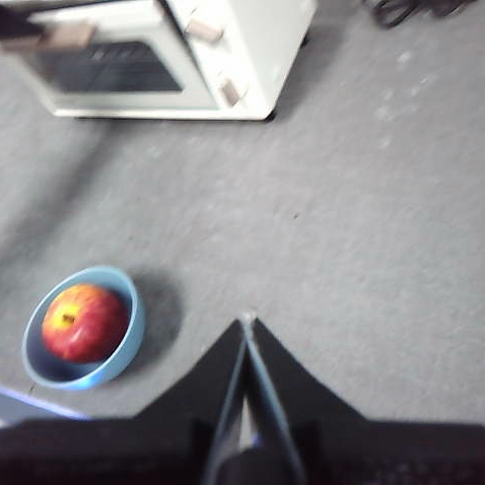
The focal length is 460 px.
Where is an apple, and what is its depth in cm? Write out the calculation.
Pixel: (85, 319)
Edge pixels: (67, 359), (102, 288)
Span in pixels = √((102 - 67)² + (359 - 288)²) = 79 px
True span ≈ 7.3 cm
Depth = focal length · true span / span in pixels = 460 · 7.3 / 79 = 42.5 cm
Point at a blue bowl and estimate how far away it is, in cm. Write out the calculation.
Pixel: (50, 370)
Edge pixels: (23, 361), (140, 302)
Span in pixels = √((140 - 23)² + (361 - 302)²) = 131 px
True span ≈ 12.2 cm
Depth = focal length · true span / span in pixels = 460 · 12.2 / 131 = 42.8 cm
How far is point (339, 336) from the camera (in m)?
0.410
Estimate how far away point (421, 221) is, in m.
0.445
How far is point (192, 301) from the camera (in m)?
0.478
